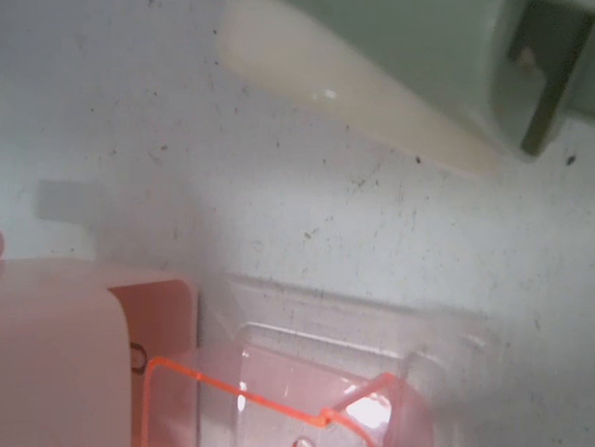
The z-distance from the camera to the spot at (6, 341) is 0.091 meters.
The spot at (415, 213) has a depth from the camera of 0.102 meters.
A straight line from the spot at (6, 341) to the spot at (415, 213) would be 0.083 meters long.
The spot at (372, 321) lies at a distance from the spot at (594, 340) of about 0.045 meters.
